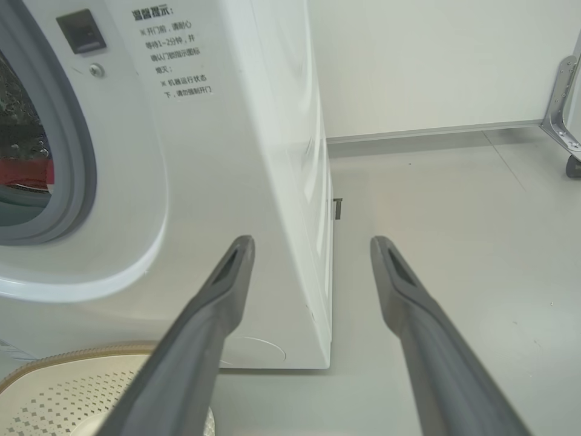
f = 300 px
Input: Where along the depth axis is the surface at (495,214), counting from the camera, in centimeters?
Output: about 60.1 cm
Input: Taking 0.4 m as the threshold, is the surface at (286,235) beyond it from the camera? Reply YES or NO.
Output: NO
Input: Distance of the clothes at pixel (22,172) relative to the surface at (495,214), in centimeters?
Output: about 78.5 cm
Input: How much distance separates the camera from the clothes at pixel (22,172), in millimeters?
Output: about 343 mm
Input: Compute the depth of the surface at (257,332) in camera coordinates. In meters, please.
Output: about 0.348 m
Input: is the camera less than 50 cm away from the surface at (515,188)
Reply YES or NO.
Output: NO
